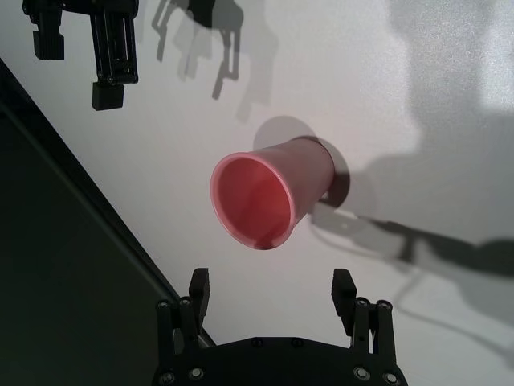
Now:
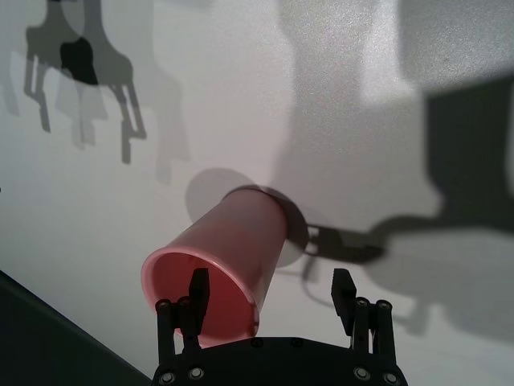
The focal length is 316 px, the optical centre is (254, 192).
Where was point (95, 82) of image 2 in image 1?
[210, 25]
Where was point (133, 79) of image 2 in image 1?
[241, 28]
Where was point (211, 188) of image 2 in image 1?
[279, 133]
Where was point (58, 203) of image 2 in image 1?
[149, 123]
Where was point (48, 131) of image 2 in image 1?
[160, 60]
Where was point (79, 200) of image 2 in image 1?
[167, 124]
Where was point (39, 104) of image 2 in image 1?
[160, 37]
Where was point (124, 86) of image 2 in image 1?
[232, 33]
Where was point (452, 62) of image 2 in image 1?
out of view
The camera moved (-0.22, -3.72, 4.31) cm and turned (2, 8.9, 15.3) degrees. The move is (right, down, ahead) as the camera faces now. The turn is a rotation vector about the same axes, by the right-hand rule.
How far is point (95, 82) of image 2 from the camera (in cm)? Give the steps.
In image 1: (210, 25)
Lens distortion: small
Without the rotation = (210, 25) rotated by (-2, -8.9, -15.3) degrees = (117, 56)
Disparity in y = 56 − 82 = -26 px
Pixels from centre = 56 − 192 = -136 px
Depth = (focal length × move down − pixels from centre × move ahead) ÷ disparity = (316 × (-3.72) − (-136) × 4.31) ÷ (-26) = (-1175.52 − (-586.16)) ÷ (-26) = -589.36 ÷ (-26) = 22.7 cm
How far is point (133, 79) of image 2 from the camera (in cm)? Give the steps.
In image 1: (241, 28)
Lens distortion: small
Without the rotation = (241, 28) rotated by (-2, -8.9, -15.3) degrees = (150, 53)
Disparity in y = 53 − 79 = -26 px
Pixels from centre = 53 − 192 = -139 px
Depth = (focal length × move down − pixels from centre × move ahead) ÷ disparity = (316 × (-3.72) − (-139) × 4.31) ÷ (-26) = (-1175.52 − (-599.09)) ÷ (-26) = -576.43 ÷ (-26) = 22.2 cm
